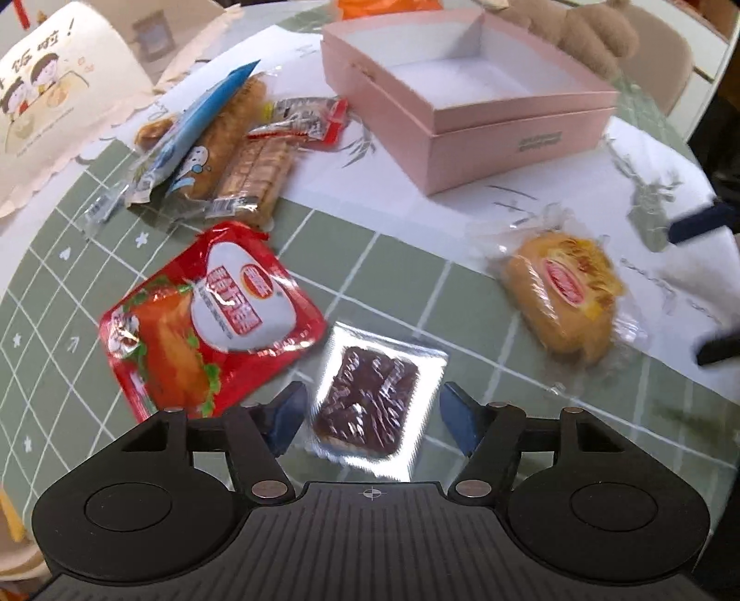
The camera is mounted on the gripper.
Measuring horizontal pixel position from the image's left edge, is the brown snack seen at (564,285) nearer to that edge than the dark snack seen at (363,409)? Return JSON.
Answer:
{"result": "no"}
On a slide of this picture viewed from its printed side, which way from the dark snack seen at (363,409) is the brown snack seen at (564,285), left or right? Return JSON.
Answer:
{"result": "right"}
Is the pink box seen at (512,118)'s pixel x-coordinate greater than half the image width? Return JSON.
Answer:
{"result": "yes"}
